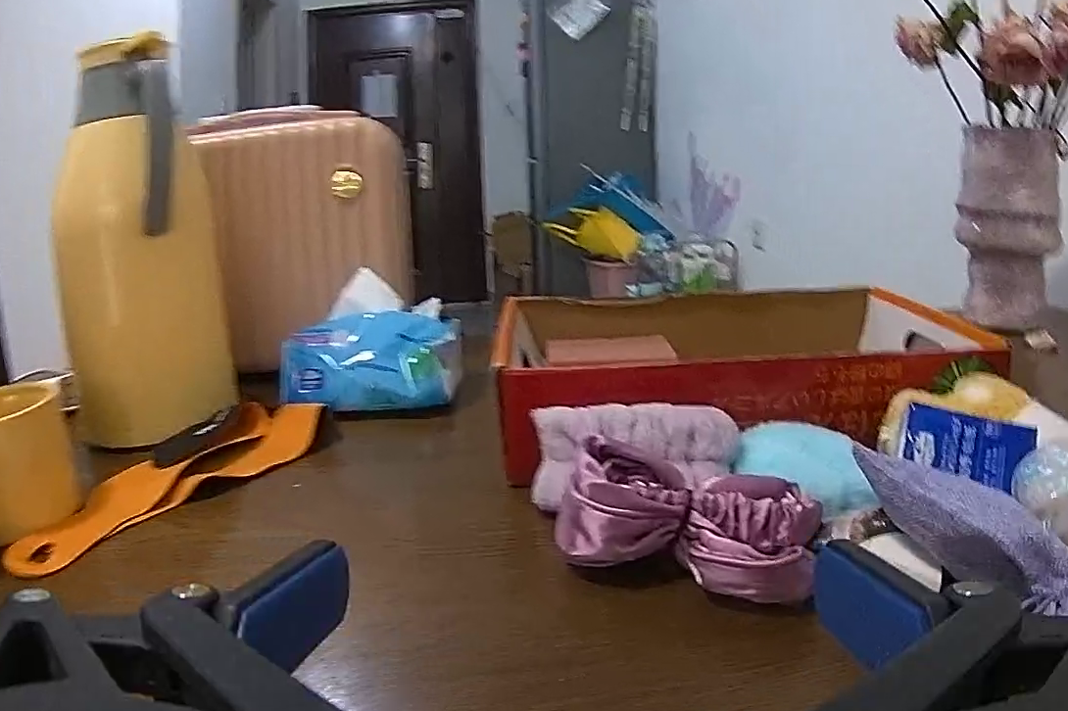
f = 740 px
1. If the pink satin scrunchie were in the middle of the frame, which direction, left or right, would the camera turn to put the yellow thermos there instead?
Left
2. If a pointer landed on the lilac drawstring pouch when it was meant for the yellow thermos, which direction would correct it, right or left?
Left
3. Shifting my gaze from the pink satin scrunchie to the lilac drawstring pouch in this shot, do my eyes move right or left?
Right
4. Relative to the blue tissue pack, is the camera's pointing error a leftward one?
No
